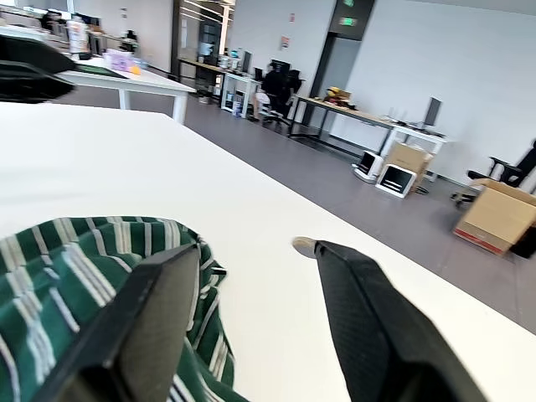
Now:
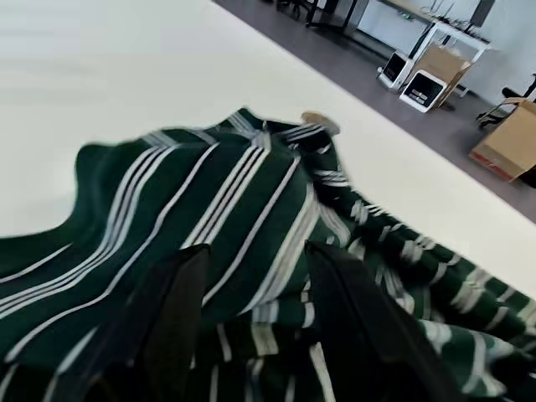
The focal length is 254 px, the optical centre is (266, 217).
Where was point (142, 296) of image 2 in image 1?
on the gripper
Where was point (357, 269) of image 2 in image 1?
on the gripper
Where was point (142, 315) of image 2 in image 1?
on the gripper
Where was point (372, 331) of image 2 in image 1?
on the gripper
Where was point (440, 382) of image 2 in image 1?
on the gripper
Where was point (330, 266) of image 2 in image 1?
on the gripper
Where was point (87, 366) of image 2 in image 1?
on the gripper
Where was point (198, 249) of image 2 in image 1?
on the gripper
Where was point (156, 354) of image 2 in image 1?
on the gripper
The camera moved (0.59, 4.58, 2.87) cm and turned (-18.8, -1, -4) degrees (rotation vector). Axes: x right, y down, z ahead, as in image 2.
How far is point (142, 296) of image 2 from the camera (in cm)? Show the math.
Match in image 1: it moves with the camera, so can't triangulate
Depth by eye ≈ 6.6 cm
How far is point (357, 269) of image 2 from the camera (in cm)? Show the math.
Match in image 1: it moves with the camera, so can't triangulate
Depth by eye ≈ 7.5 cm
